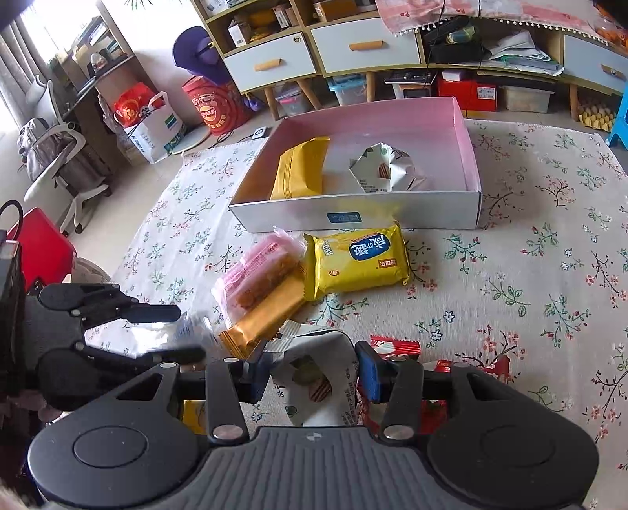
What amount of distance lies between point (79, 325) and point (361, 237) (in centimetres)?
24.2

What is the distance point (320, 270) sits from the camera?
0.784 ft

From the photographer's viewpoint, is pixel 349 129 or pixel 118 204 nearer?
pixel 349 129

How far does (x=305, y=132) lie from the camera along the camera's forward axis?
0.396 meters

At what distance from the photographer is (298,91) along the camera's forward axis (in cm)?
105.5

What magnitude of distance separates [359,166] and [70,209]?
2137mm

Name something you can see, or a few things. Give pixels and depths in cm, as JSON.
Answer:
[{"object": "white packet", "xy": [318, 377], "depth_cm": 12.5}]

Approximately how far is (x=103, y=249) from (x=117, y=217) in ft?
0.759

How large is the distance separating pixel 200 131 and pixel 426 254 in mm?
1663

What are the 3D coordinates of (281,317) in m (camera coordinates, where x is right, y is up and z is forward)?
(-0.029, -0.034, 0.248)

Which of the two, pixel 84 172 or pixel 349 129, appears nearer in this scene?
pixel 349 129

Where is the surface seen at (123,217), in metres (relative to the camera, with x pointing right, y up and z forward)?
(-1.026, 0.323, 1.290)

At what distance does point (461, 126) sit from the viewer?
268 millimetres

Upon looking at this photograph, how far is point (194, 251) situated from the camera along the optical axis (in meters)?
0.353

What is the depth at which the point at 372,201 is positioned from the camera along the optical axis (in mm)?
242

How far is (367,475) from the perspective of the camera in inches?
1.73

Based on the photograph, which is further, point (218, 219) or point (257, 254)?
point (218, 219)

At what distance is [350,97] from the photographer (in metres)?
1.021
